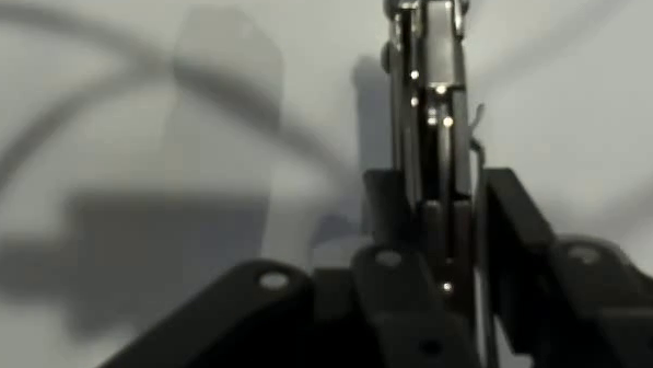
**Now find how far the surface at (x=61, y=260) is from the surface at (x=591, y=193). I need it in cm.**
17.4 centimeters

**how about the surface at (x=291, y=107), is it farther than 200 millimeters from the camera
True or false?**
true

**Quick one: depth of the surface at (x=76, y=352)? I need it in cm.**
23.7 centimeters

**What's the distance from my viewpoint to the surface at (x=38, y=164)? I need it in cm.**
22.8 centimeters

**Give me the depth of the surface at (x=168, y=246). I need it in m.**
0.241 meters

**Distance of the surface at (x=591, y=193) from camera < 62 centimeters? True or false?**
true

